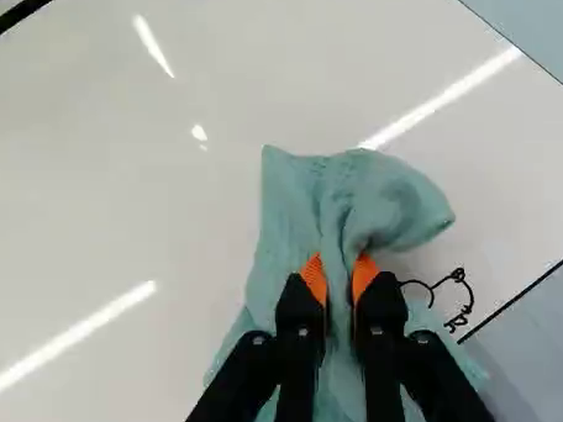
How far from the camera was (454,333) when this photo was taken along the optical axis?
192mm

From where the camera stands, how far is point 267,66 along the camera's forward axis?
1.022 feet

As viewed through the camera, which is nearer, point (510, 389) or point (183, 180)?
point (183, 180)

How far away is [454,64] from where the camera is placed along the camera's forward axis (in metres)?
0.254

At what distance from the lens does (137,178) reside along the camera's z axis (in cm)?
30.8

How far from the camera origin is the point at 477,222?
0.208 meters

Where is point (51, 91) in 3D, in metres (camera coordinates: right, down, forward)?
(-0.255, -0.134, 0.380)

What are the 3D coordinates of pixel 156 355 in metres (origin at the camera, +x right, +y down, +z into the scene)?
(-0.095, 0.112, 0.248)

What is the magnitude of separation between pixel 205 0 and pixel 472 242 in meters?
0.391

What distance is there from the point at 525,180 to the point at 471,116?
0.072 metres

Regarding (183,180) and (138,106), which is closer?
(183,180)

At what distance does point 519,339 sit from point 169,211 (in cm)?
101.4

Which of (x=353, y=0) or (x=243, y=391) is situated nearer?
(x=243, y=391)

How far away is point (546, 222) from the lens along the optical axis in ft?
0.635

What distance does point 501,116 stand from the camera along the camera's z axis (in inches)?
8.94

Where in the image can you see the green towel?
(356,196)

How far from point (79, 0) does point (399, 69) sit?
421mm

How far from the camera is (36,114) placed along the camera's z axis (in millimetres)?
374
